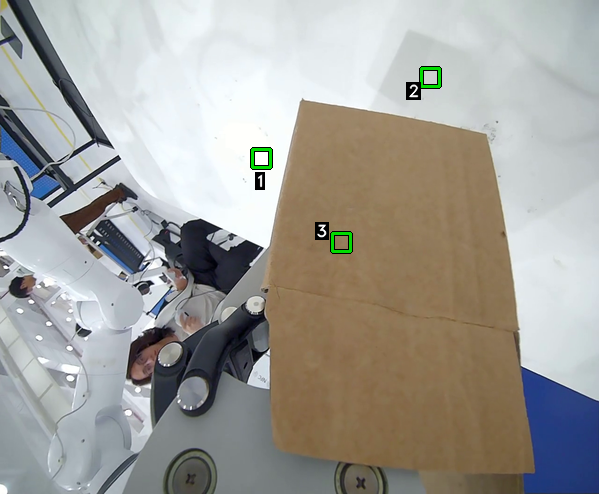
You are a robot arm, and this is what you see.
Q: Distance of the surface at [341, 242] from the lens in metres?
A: 0.065
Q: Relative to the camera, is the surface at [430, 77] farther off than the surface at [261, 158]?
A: No.
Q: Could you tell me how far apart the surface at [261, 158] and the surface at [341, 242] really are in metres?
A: 0.236
